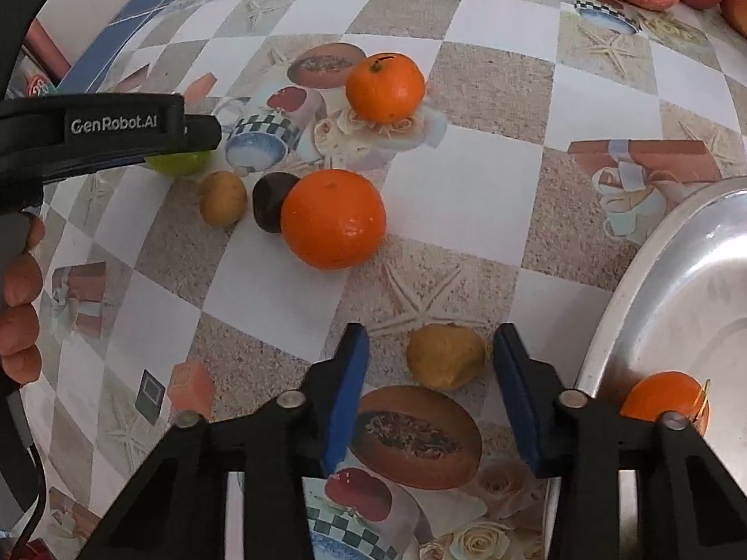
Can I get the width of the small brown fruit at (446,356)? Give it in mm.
26 mm
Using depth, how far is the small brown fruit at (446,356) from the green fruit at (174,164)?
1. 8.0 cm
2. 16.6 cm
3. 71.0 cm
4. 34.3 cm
2
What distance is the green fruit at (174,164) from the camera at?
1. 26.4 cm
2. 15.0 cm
2
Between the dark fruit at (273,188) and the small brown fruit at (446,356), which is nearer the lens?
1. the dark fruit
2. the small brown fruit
2
